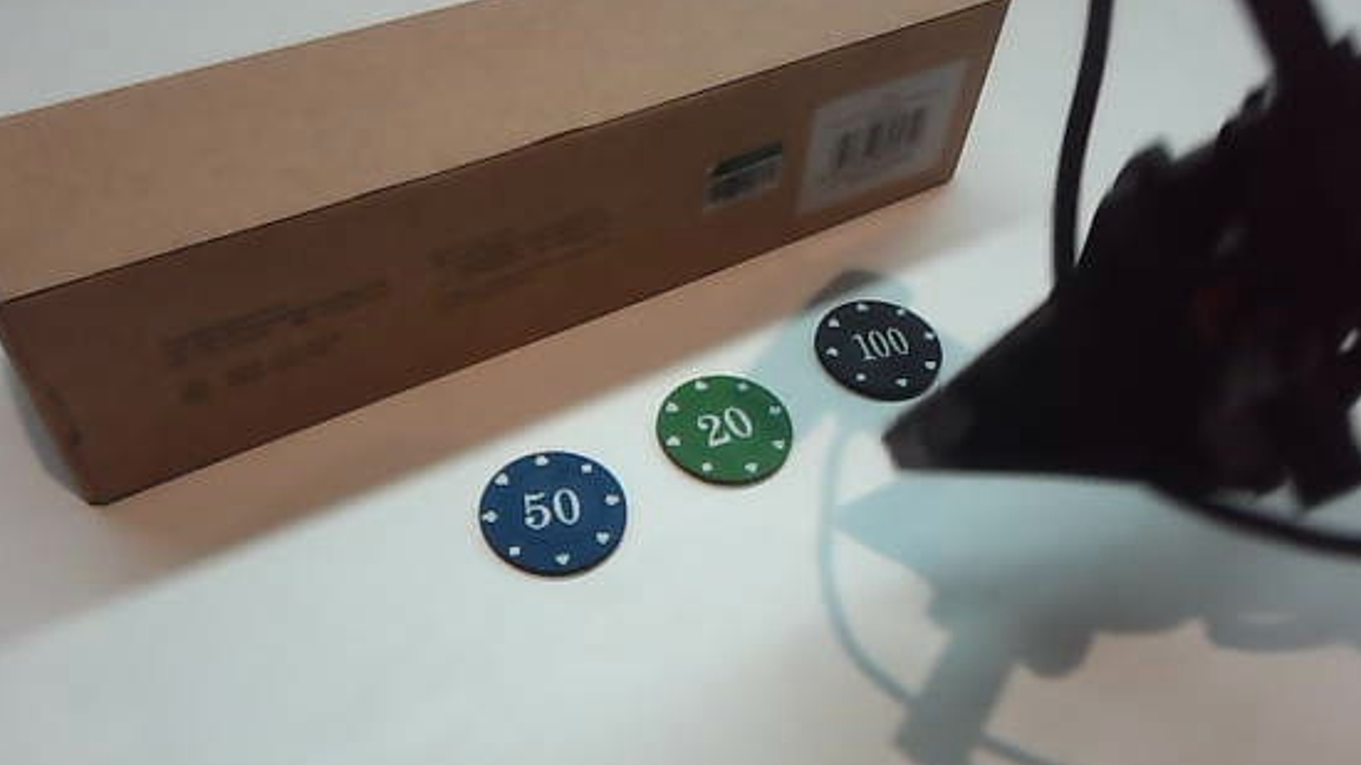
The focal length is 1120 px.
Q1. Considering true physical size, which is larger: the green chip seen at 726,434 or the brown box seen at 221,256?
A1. The brown box.

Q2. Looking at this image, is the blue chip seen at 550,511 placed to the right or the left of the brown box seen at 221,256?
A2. Right.

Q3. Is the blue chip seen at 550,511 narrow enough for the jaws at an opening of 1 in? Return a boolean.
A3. False

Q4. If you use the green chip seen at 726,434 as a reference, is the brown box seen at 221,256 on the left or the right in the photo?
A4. Left.

